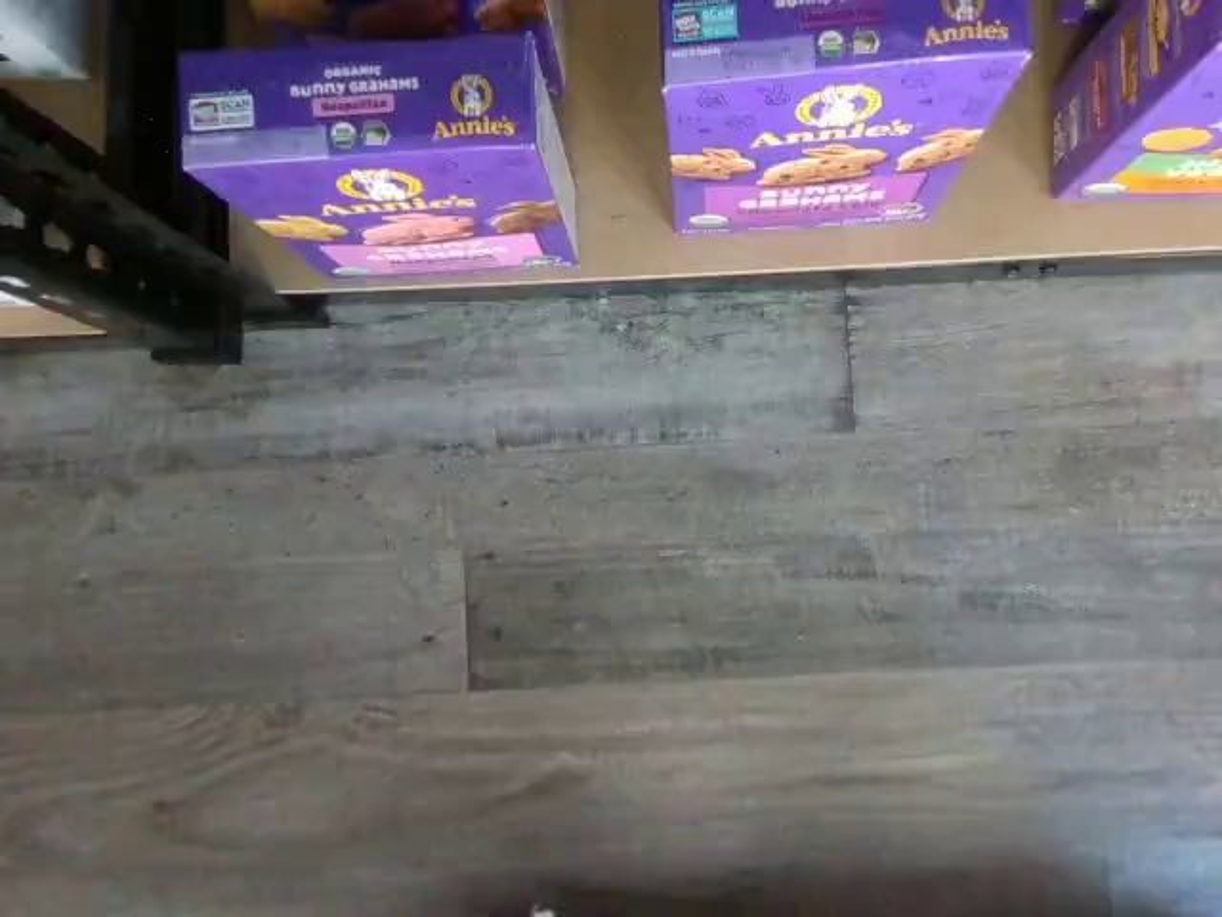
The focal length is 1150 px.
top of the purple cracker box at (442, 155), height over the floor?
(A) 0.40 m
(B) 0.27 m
(B)
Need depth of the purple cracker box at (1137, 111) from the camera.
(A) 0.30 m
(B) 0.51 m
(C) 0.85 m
(B)
